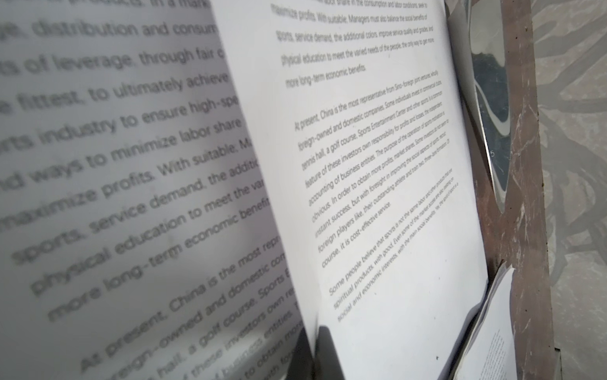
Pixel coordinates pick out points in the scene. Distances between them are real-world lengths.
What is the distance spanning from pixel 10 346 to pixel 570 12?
66.9 cm

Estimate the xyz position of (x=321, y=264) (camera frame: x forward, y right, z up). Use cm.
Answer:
(10.4, 0.7, -2.7)

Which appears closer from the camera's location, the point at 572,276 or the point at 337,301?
the point at 337,301

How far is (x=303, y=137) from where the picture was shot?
94mm

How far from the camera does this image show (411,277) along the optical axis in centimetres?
14.5

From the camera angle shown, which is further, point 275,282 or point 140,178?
point 275,282

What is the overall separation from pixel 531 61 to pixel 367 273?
47.1 cm

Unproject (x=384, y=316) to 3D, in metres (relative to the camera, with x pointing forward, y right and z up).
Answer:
(0.128, 0.040, -0.058)

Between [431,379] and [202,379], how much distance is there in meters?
0.147

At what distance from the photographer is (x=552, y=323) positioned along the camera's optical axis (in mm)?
492

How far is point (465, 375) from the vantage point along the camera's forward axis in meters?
0.176

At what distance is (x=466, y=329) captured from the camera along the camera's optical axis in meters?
0.199

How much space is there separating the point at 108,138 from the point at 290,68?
55 millimetres

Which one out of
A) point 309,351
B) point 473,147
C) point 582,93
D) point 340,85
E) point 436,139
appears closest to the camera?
point 309,351

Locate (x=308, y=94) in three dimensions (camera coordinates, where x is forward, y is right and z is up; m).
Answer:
(0.095, 0.002, 0.032)

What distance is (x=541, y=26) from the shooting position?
43.2 cm

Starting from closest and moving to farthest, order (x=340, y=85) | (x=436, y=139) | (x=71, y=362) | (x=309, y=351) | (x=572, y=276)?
1. (x=71, y=362)
2. (x=309, y=351)
3. (x=340, y=85)
4. (x=436, y=139)
5. (x=572, y=276)

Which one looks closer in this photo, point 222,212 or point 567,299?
point 222,212

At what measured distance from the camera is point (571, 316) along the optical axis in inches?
20.24

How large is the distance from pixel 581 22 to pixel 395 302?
0.564 m

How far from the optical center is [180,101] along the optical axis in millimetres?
71

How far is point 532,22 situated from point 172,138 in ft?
1.837

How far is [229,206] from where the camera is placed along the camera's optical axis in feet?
0.264
